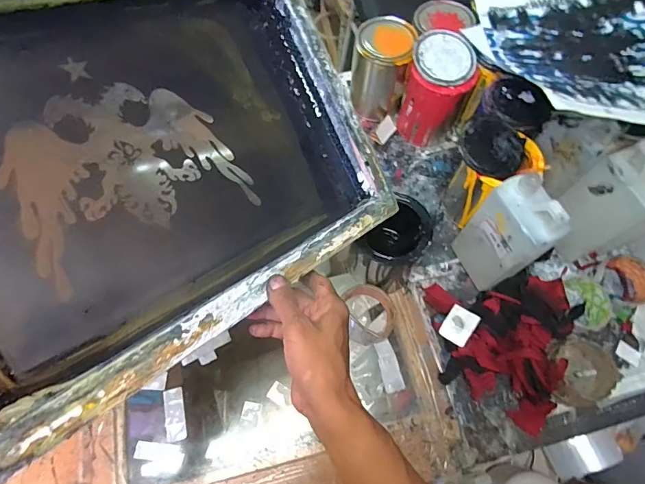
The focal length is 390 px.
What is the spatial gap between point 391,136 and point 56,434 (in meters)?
0.671

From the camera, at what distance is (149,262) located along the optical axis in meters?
0.360

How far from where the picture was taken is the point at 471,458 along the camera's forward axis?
55.5cm

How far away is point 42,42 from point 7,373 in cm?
27.6

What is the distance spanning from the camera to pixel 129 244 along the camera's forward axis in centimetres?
35.4

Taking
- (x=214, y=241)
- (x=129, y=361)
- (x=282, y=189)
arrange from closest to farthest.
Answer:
1. (x=129, y=361)
2. (x=214, y=241)
3. (x=282, y=189)

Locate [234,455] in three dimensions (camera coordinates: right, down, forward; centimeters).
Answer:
(-12.2, 29.7, 55.0)

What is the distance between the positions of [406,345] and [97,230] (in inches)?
17.98

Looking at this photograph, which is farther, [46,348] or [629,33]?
[629,33]

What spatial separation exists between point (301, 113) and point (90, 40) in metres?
0.222

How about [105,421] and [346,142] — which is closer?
[346,142]

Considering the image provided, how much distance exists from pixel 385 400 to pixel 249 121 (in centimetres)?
43.3

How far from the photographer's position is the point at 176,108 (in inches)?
15.57

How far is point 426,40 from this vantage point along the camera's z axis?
0.646m

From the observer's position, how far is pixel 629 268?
64.4cm

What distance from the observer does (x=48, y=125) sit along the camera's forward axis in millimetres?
332

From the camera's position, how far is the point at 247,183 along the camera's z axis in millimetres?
425

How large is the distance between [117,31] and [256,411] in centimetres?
49.8

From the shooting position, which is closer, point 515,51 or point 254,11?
point 254,11

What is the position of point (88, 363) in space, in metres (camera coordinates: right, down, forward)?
(-0.187, 0.097, 0.316)

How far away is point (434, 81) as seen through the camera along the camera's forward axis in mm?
641

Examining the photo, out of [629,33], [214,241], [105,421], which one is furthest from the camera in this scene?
[629,33]

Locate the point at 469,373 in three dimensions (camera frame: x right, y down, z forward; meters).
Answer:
(0.217, 0.194, 0.582)
